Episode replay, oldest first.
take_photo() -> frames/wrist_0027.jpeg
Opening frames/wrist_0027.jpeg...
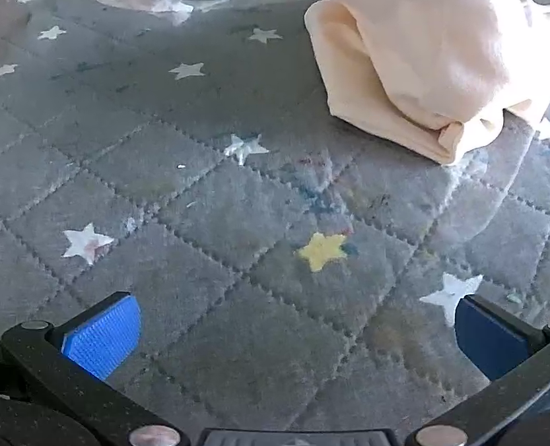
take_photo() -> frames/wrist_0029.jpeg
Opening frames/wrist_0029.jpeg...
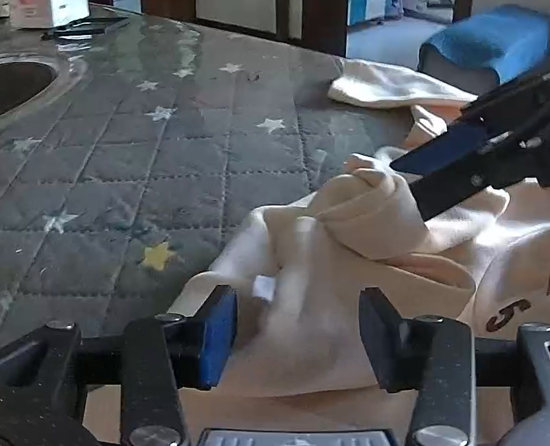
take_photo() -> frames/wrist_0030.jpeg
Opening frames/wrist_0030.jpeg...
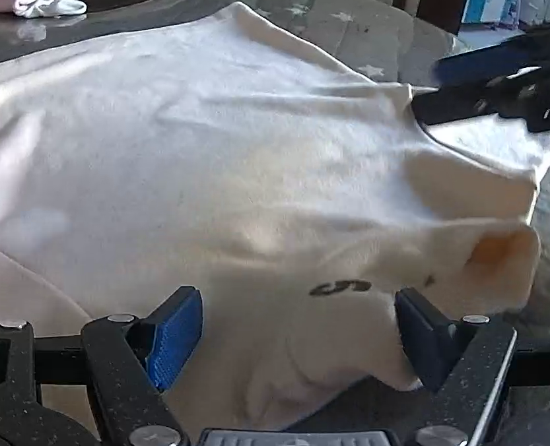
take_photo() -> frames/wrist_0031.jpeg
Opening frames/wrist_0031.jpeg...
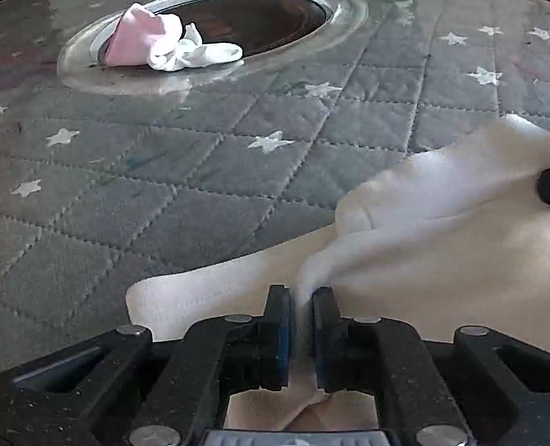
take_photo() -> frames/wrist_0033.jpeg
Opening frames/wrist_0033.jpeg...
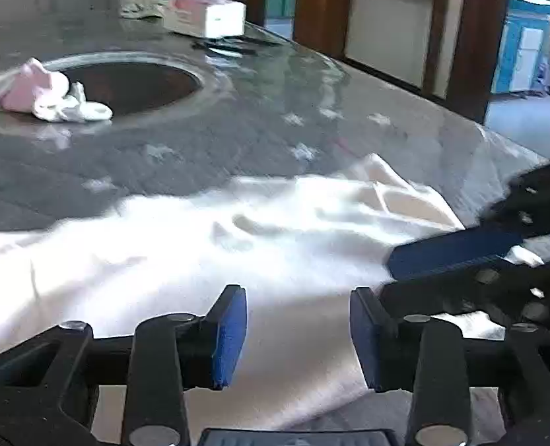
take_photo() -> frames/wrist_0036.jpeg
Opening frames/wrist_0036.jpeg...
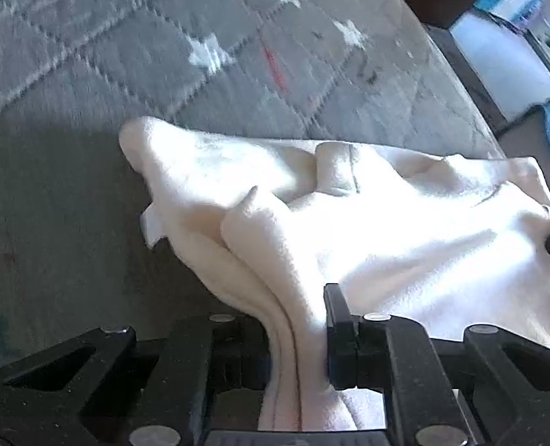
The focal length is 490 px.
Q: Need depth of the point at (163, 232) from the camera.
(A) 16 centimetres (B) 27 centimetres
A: (A) 16 centimetres
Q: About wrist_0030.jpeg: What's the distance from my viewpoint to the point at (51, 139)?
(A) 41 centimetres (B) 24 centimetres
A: (B) 24 centimetres
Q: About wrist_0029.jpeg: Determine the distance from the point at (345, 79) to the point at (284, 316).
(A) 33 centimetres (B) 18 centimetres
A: (A) 33 centimetres
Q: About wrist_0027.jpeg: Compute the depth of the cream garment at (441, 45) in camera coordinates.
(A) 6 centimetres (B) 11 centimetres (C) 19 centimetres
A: (C) 19 centimetres
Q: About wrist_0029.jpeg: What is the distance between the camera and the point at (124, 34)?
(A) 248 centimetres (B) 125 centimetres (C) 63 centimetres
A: (C) 63 centimetres
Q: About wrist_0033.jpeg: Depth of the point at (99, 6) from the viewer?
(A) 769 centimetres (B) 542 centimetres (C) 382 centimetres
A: (C) 382 centimetres
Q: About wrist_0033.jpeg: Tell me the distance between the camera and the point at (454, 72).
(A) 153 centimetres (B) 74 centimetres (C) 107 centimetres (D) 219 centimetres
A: (D) 219 centimetres
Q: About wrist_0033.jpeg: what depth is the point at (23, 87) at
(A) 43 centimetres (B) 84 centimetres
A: (A) 43 centimetres
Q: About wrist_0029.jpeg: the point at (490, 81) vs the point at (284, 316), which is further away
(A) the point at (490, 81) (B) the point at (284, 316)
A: (A) the point at (490, 81)
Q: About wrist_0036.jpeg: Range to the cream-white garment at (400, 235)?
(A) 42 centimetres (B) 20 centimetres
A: (B) 20 centimetres
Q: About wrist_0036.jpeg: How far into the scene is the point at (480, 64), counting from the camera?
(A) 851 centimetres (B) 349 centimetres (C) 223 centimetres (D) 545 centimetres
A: (C) 223 centimetres
